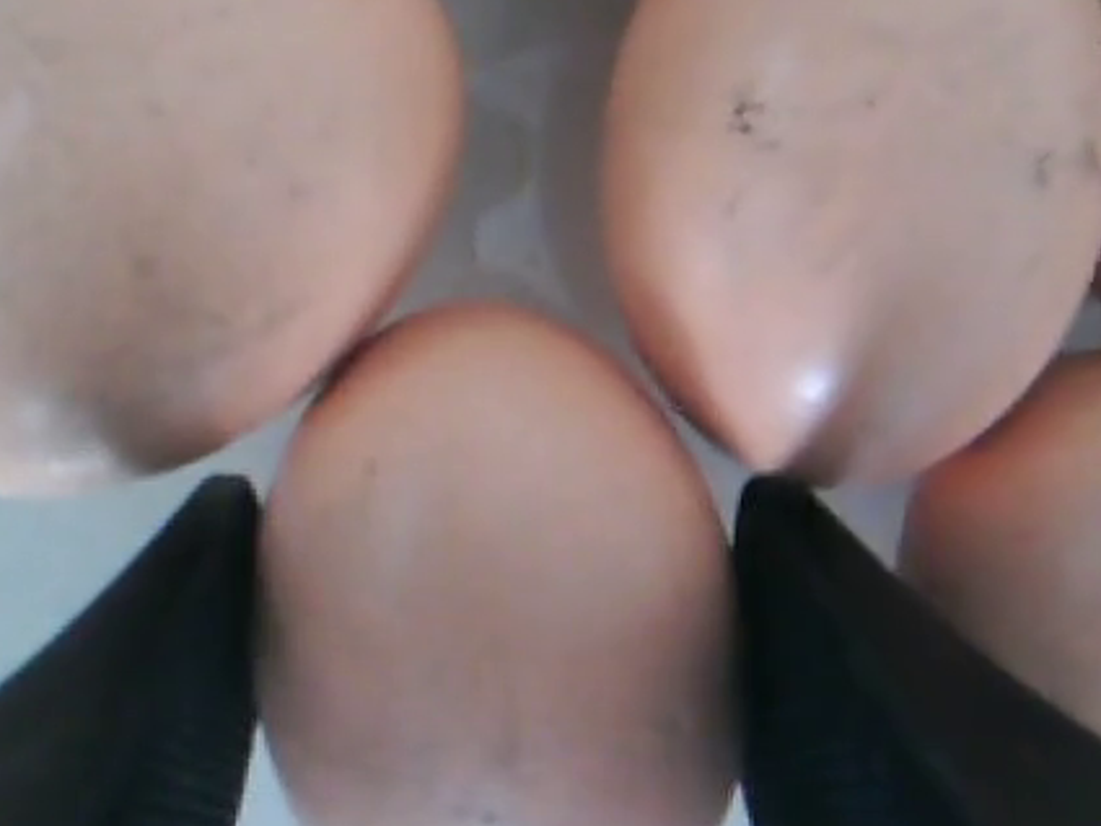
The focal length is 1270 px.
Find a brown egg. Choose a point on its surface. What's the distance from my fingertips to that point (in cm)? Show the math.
Where the fingertips would meet: at (500, 567), depth ≈ 12.0 cm
Brown egg: at (496, 658), depth ≈ 9.3 cm
Forward = object depth - fingertip depth = 9.3 - 12.0 = -2.7 cm
Right of the fingertips ≈ 0.0 cm
Down from the fingertips ≈ -0.1 cm
Total distance = √(forward² + right² + down²) = √((-2.7)² + 0.0² + (-0.1)²) = 2.7 cm
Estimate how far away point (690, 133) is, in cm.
10.1
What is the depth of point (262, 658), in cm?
10.4
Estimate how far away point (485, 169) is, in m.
0.141
